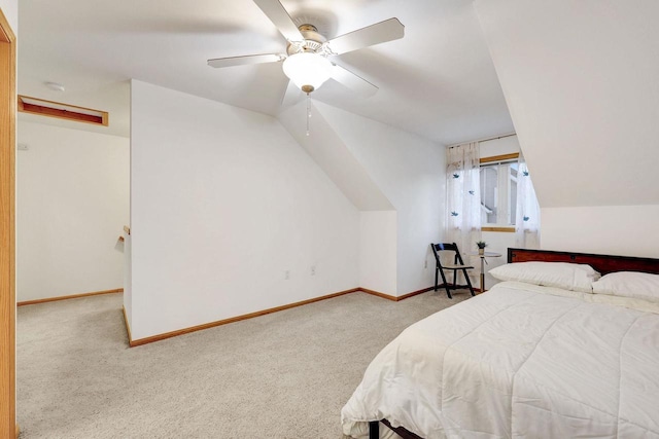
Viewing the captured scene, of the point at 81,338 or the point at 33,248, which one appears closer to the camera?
the point at 81,338

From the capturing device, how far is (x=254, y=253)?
304cm

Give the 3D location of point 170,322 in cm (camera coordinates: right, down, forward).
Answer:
(-145, 94, 250)

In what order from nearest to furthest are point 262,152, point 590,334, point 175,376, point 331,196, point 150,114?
point 590,334
point 175,376
point 150,114
point 262,152
point 331,196

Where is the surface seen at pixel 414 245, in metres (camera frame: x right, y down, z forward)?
(1.19, 0.36, 3.87)

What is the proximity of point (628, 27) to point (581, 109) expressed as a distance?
0.57m

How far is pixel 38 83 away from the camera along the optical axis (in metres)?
2.38

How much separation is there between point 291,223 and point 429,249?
7.03ft

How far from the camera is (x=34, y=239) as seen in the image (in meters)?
3.44

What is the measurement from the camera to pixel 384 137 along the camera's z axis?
11.4 ft

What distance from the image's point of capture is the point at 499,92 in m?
2.46

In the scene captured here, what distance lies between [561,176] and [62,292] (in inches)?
228

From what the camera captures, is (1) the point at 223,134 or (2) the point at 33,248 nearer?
(1) the point at 223,134

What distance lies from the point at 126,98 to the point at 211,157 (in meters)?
1.01

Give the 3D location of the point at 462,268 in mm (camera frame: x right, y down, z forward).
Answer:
(1795, 665, 3709)

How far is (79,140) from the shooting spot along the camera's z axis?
364 centimetres

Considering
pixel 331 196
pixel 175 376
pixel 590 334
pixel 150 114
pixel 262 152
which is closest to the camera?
pixel 590 334

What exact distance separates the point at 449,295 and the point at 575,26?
3071mm

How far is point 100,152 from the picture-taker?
12.4ft

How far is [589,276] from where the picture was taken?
6.78 feet

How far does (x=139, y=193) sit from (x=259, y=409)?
1958 mm

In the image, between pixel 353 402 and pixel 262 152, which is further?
pixel 262 152

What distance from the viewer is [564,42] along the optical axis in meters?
1.58
